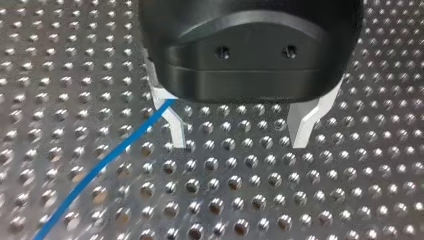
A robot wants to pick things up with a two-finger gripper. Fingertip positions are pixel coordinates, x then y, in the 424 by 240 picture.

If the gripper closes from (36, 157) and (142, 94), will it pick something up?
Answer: No

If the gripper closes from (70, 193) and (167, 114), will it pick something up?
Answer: Yes

